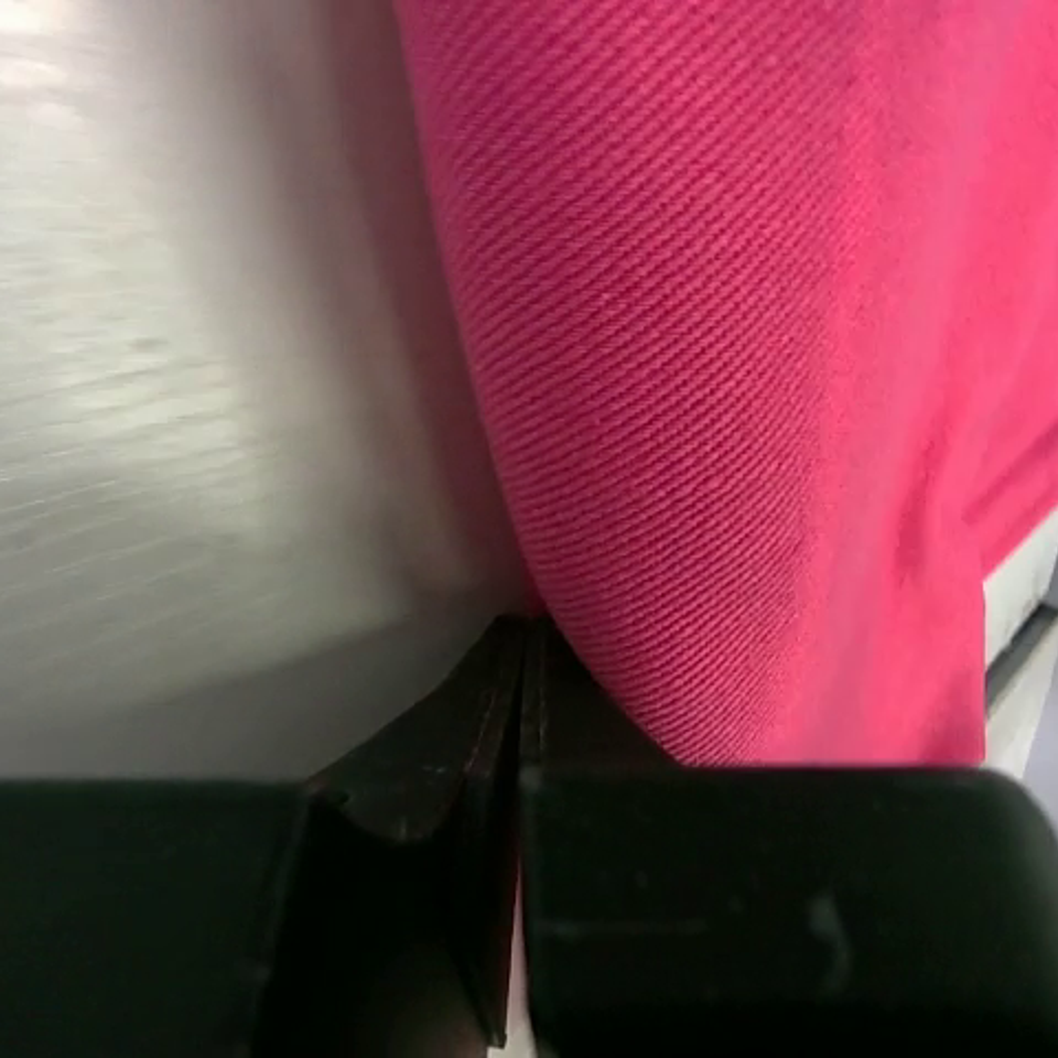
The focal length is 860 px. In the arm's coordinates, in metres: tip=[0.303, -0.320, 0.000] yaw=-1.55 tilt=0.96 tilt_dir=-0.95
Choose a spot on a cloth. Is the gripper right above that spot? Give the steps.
Cloth: at (783, 258)
Spot straight below the gripper: (527, 635)
Error right in the picture ≈ 0.000 m
Error up in the picture ≈ 0.065 m
Picture right, in the arm's axes = (cos(yaw), sin(yaw)) = (cos(-1.55), sin(-1.55)) = (0.021, -1.000)
Picture up, in the arm's axes = (-sin(yaw), cos(yaw)) = (1.000, 0.021)
Move = error right × picture right + error up × picture up = 0.000 × (0.021, -1.000) + 0.065 × (1.000, 0.021) = (0.065, 0.001) m
New position = tip + move = (0.303, -0.320) + (0.065, 0.001) = (0.368, -0.319) m
Length of the move = √(0.065² + 0.001²) = 0.065 m
Lined up (within 0.02 m)? 0.065 ≥ 0.02, so no
